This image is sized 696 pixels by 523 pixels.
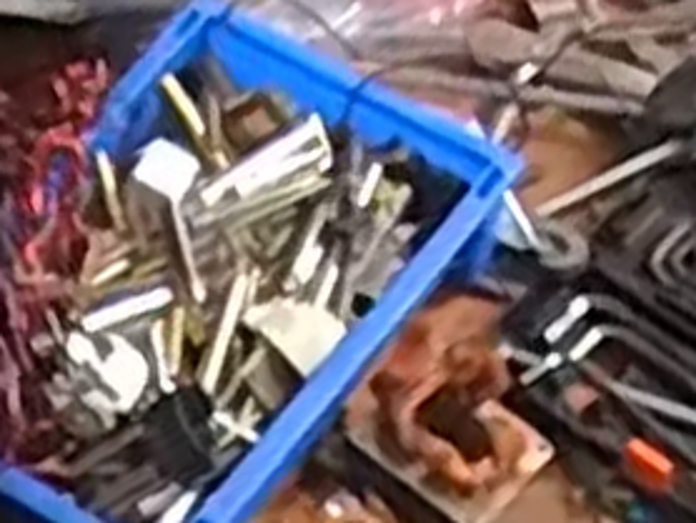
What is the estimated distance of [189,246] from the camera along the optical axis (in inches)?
36.96

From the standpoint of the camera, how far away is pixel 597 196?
1.08 m

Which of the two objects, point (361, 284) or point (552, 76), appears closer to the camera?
point (361, 284)

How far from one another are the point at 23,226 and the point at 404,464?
228mm

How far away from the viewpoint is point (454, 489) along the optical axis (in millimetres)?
904

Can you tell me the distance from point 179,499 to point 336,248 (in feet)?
0.57

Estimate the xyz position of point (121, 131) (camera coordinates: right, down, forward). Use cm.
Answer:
(-12.3, -7.1, 98.4)

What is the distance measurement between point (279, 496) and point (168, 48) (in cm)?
25.9

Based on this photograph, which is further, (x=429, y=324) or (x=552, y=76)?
(x=552, y=76)

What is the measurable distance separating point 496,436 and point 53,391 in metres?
0.23

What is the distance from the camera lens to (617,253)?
1.04 meters

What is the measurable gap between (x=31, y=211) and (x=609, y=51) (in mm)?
407

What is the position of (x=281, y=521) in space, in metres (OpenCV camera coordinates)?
(-0.032, 0.127, 0.885)

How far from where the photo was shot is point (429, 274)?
3.136 ft

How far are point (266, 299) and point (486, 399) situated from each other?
0.13m

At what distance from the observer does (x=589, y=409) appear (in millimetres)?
973

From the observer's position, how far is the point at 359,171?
0.98m

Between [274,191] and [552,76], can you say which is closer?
[274,191]

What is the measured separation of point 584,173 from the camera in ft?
3.67

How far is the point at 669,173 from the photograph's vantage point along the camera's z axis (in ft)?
3.51

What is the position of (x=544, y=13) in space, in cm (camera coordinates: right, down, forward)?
(12.5, -15.8, 114.9)
